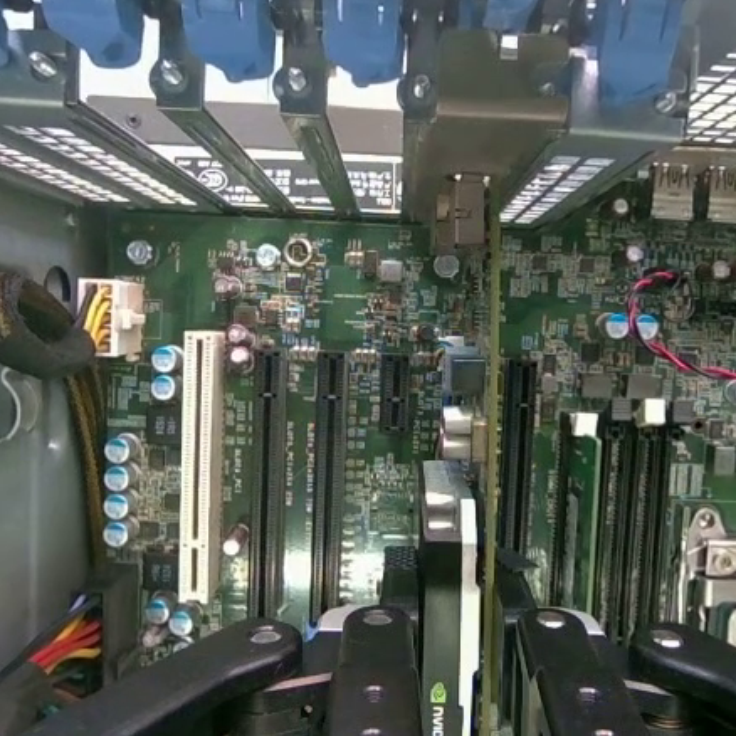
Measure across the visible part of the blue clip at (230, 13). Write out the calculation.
Real size ≈ 1.2 cm
Opposite edges: (185, 18), (269, 9)
Size in the image = √((269 − 185)² + (18 − 9)²) = 84 px
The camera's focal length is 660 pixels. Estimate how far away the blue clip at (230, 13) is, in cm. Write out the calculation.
Distance = focal length × real size / size in the image = 660 × 1.2 / 84 = 9.4 cm
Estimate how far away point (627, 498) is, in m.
0.223
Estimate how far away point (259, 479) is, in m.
0.219
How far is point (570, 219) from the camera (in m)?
0.219
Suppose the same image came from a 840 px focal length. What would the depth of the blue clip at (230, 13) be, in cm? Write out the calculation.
Distance = focal length × real size / size in the image = 840 × 1.2 / 84 = 12.0 cm
